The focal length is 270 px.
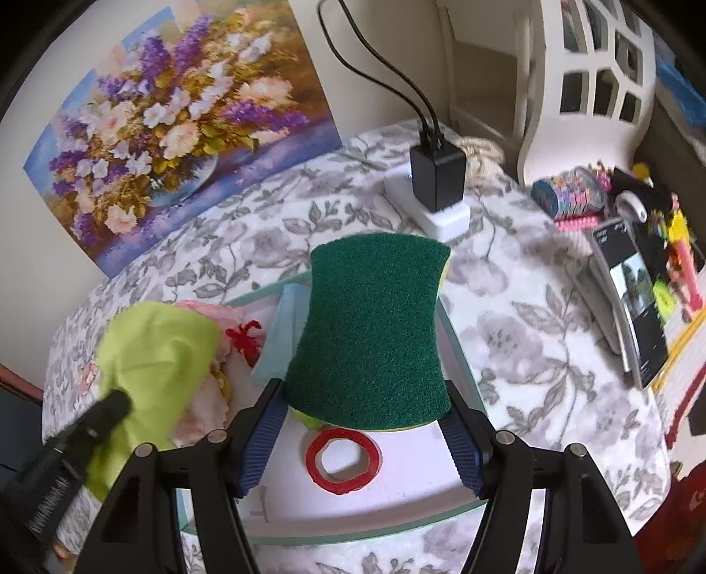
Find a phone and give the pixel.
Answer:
(631,296)

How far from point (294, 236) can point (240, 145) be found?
0.210m

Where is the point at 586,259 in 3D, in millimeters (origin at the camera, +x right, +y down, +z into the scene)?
(250, -57, 214)

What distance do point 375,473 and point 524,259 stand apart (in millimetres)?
246

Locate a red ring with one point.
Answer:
(343,459)

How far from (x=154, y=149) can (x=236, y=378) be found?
40.0cm

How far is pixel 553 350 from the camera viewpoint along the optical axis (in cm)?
19.6

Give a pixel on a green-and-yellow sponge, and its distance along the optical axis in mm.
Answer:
(371, 331), 114 mm

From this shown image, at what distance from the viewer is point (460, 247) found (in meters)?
0.266

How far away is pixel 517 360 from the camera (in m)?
0.202

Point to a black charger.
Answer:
(437, 186)

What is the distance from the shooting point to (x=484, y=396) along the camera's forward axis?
196 millimetres

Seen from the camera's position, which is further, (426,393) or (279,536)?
(279,536)

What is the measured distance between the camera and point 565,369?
186mm

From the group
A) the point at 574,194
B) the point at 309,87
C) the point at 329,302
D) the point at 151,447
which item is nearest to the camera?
the point at 151,447

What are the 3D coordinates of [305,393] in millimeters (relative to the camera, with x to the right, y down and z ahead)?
(-22, 34, 108)

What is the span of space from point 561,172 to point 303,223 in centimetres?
38.5

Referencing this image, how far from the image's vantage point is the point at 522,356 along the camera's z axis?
20.2cm

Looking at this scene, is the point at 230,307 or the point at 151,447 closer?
the point at 151,447

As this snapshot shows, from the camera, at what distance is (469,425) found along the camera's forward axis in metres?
0.080

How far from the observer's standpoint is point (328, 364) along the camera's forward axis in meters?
0.111
